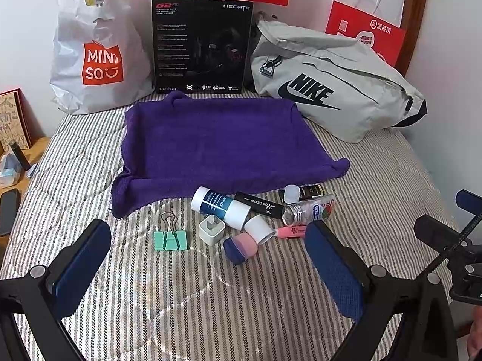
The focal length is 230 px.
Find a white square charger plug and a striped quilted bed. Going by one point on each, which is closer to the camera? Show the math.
White square charger plug: pixel (212, 230), depth ≈ 27.2 cm
Striped quilted bed: pixel (174, 315), depth ≈ 21.5 cm
Compare the depths: 21.5 < 27.2
Answer: striped quilted bed
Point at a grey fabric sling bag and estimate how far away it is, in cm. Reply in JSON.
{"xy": [332, 83], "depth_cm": 40.8}
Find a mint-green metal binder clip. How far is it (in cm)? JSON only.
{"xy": [170, 239], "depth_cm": 27.5}
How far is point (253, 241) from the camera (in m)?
0.273
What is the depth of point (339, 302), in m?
0.065
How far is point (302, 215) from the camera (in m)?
0.284
